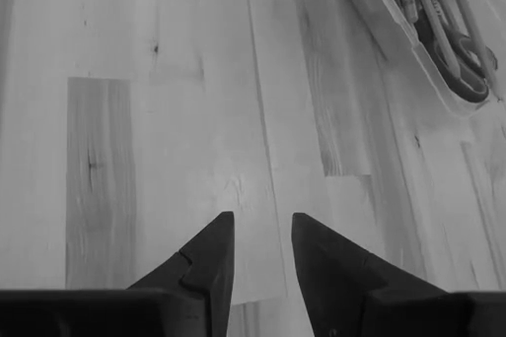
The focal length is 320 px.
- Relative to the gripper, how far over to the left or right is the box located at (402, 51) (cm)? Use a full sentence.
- To line the gripper up with the box located at (402, 51), it needs to move 14 cm right.
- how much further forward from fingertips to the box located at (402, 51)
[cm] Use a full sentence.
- Along the gripper's pointing direction, the box located at (402, 51) lies ahead of the fingertips by 20 cm.
